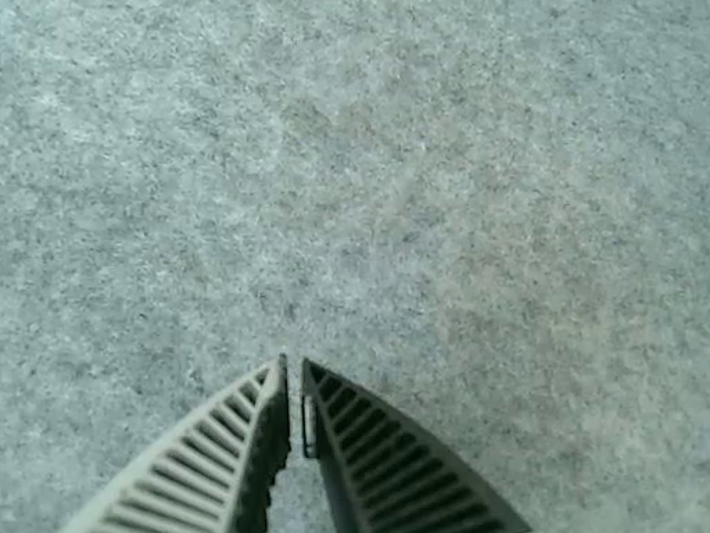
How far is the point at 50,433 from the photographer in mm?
157

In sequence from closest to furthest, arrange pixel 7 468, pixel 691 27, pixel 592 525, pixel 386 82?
1. pixel 7 468
2. pixel 592 525
3. pixel 386 82
4. pixel 691 27

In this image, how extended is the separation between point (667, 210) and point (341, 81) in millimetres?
119

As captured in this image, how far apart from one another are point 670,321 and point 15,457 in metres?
0.19

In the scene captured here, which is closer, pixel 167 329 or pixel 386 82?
pixel 167 329

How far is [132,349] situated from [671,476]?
6.31 inches

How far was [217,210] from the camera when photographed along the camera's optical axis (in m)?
0.18

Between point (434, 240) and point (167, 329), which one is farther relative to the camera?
point (434, 240)

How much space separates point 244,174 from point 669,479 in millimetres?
156

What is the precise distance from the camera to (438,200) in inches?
7.86

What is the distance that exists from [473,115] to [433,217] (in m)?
0.04

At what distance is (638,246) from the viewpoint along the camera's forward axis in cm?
20.8

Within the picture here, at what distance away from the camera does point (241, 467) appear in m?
0.10

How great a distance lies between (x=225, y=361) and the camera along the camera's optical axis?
0.557ft

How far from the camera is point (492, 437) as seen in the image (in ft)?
0.58

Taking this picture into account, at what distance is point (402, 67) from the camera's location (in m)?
0.21

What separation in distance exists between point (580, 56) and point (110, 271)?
0.583ft

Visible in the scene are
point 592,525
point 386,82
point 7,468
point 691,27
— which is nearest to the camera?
point 7,468

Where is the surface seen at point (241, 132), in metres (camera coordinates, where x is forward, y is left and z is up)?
(0.194, 0.035, 0.041)

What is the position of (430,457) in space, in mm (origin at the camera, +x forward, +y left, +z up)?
(98, -12, -30)

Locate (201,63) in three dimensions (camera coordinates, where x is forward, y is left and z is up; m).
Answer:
(0.199, 0.048, 0.063)

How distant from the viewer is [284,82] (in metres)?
0.20
